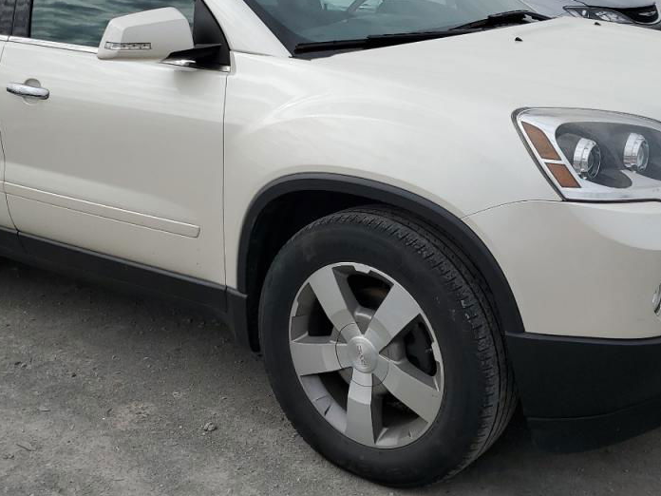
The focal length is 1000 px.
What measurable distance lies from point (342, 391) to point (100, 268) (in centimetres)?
108

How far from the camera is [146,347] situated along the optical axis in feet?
13.9

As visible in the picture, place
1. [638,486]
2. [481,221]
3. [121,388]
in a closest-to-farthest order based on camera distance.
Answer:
[481,221] < [638,486] < [121,388]

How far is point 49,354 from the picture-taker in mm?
4186

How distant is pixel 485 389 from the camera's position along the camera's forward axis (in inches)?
108

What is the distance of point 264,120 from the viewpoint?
120 inches

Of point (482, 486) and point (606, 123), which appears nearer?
point (606, 123)

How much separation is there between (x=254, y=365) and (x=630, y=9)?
7.04 m

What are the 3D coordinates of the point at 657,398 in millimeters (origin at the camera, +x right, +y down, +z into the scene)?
(871, 399, 2728)

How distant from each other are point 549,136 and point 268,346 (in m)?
1.13

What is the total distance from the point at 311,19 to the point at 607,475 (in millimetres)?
1728

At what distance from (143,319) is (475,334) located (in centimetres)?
218

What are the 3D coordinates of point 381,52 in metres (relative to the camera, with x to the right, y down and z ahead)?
(0.16, -0.61, 3.13)

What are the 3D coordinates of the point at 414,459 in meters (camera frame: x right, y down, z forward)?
(0.24, 0.61, 2.96)

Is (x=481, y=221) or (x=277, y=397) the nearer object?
(x=481, y=221)

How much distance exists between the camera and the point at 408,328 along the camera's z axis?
289cm

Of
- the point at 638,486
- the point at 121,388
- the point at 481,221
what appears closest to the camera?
the point at 481,221

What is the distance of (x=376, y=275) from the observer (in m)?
2.87

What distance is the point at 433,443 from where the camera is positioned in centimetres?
290

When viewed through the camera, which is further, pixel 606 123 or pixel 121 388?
pixel 121 388

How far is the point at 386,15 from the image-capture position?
3472 mm

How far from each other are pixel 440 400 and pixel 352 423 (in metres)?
0.35

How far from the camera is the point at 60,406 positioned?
3.74 metres
